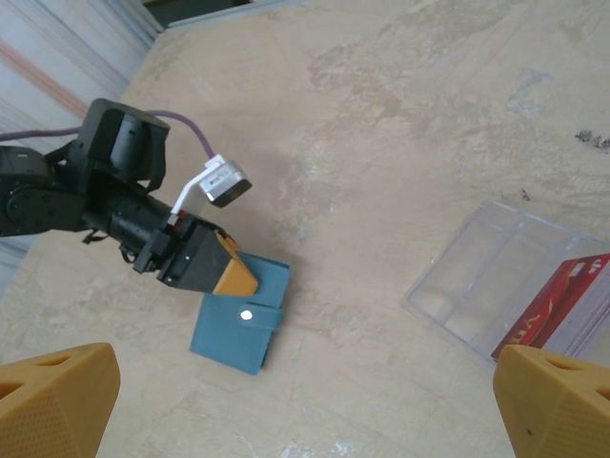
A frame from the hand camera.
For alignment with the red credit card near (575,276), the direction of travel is right.
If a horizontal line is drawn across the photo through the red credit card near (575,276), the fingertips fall below it.
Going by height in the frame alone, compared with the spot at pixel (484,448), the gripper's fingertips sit higher.
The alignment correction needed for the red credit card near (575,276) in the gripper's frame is 16.6 cm to the right and 5.8 cm down.
